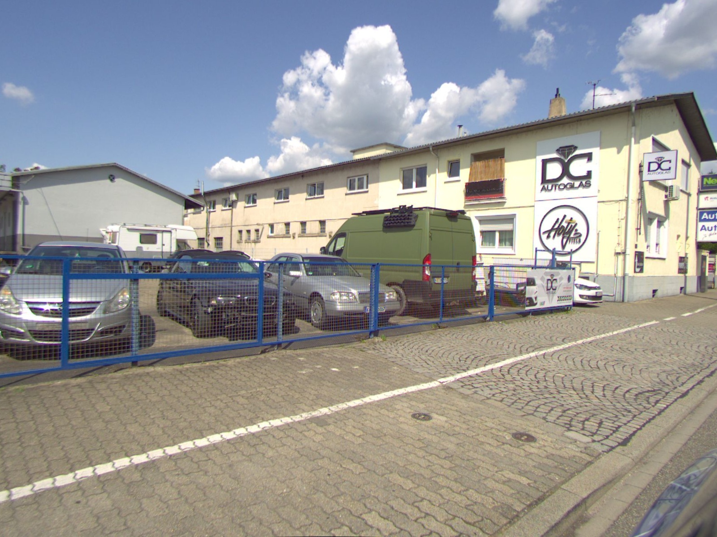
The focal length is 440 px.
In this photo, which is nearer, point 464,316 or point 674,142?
point 464,316

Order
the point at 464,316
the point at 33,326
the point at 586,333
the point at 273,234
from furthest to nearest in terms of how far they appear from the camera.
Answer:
the point at 273,234 > the point at 464,316 > the point at 586,333 > the point at 33,326

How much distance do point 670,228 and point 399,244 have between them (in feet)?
52.4

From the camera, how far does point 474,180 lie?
21957 millimetres

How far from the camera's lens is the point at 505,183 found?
20.9 m

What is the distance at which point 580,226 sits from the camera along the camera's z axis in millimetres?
18748

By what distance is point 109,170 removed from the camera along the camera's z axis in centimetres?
3014

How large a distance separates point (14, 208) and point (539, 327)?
116 ft

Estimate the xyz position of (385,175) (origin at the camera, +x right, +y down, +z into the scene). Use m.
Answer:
(1.56, -5.30, 26.40)

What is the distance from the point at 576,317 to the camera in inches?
460

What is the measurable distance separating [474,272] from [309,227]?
837 inches

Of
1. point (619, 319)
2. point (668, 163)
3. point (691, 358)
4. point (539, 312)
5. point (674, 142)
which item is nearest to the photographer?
point (691, 358)

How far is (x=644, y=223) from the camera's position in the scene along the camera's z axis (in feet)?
57.6

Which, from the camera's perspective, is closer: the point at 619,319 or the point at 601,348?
the point at 601,348

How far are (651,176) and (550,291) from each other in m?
8.31

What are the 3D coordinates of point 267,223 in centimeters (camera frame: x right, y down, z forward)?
(-737, -350, 3541)

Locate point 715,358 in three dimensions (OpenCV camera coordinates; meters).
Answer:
(5.63, 1.37, 7.48)

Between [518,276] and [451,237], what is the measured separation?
5.30 metres

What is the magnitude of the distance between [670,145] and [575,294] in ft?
36.9

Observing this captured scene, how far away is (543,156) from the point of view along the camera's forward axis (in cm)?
1980

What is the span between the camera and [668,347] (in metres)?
8.18

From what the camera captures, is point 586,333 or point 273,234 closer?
point 586,333

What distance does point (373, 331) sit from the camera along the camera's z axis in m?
8.39
